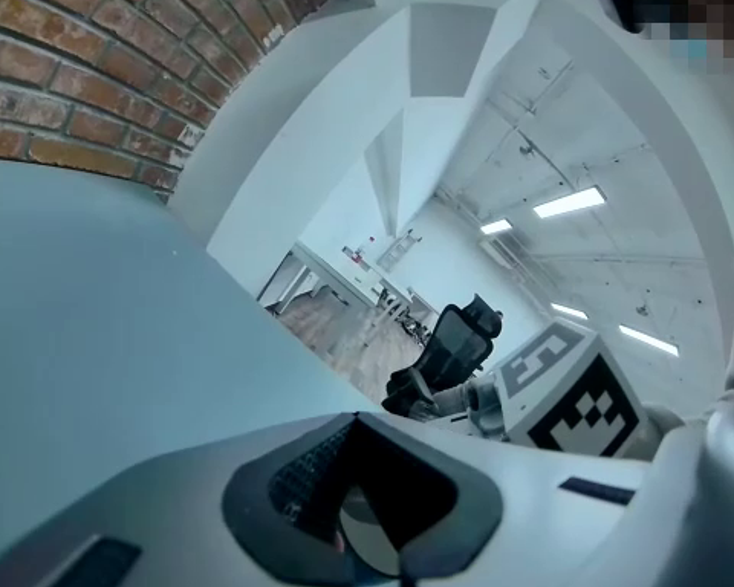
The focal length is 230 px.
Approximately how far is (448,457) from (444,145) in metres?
2.500

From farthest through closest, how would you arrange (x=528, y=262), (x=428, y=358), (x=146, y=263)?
(x=528, y=262) → (x=428, y=358) → (x=146, y=263)

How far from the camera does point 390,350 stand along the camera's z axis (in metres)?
3.199

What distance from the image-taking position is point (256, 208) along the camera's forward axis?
0.521 metres

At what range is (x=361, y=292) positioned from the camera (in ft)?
3.315

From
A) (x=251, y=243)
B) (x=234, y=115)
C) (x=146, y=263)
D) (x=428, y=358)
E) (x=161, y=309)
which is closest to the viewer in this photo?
(x=161, y=309)

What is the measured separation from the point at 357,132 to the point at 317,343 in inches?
67.39

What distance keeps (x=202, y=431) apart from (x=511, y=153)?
3647mm

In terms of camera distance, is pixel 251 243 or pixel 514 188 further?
pixel 514 188

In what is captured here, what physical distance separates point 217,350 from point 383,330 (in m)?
3.537

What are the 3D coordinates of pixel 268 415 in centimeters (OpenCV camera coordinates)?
(-10.7, 13.3, 22.0)

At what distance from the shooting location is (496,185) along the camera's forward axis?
11.139 feet

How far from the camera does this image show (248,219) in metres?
0.525

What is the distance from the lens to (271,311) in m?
1.857

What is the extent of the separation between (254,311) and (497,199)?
453.3 centimetres

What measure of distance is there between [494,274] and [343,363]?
345.5cm

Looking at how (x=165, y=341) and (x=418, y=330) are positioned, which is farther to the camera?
(x=418, y=330)

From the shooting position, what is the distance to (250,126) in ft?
1.340

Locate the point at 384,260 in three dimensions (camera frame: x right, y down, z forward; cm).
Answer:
(33.1, -61.9, 429.4)

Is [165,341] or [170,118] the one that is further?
[170,118]

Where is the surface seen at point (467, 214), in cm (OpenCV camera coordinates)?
(187.2, -147.6, 404.8)

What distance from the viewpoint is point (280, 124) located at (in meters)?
0.402

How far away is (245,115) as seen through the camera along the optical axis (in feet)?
1.329
